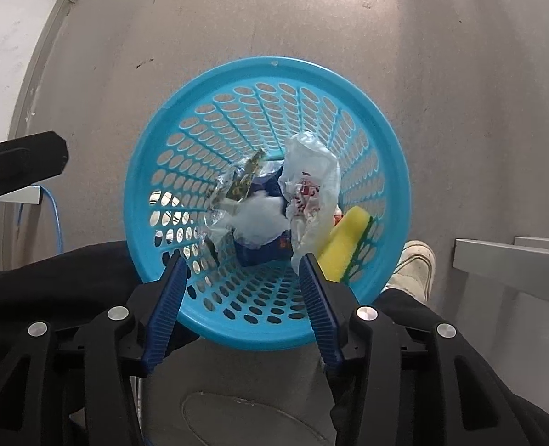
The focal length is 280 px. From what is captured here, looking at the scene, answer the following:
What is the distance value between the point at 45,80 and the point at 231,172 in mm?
776

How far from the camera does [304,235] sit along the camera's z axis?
12.52 inches

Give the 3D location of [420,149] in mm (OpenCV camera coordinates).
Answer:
(263, -122, 444)

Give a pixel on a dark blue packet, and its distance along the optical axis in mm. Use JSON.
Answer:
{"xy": [258, 253], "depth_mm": 390}

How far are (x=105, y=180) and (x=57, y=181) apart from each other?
190mm

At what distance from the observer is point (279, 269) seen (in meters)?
0.418

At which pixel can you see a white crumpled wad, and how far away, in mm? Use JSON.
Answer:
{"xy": [260, 220], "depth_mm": 354}

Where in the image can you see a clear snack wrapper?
(237,181)

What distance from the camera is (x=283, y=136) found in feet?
1.311

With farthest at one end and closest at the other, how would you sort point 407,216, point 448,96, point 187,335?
point 448,96
point 187,335
point 407,216

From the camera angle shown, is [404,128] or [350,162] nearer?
[350,162]

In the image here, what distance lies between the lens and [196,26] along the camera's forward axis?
1.658ft

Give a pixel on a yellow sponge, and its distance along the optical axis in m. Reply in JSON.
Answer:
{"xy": [348, 241], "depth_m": 0.262}

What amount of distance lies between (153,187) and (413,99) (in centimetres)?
46.1

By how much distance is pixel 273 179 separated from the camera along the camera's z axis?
0.393 m

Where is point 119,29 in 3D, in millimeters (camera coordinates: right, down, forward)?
(-406, -513, 538)

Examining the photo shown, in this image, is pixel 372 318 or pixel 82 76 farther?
pixel 82 76

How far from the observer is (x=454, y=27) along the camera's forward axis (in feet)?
1.358

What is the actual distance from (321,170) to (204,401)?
524 mm

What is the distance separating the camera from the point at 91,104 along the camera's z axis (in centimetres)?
55.0

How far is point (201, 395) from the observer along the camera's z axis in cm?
51.2
